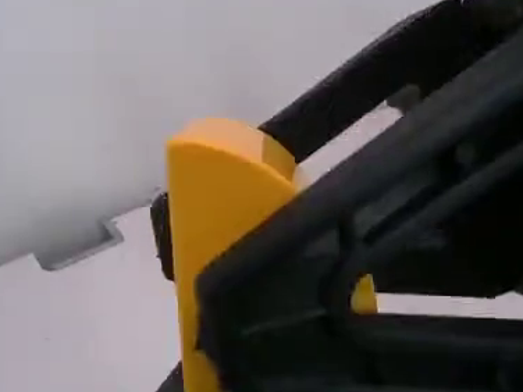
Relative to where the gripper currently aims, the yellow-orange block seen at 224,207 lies one centimetre to the left and four centimetres up.
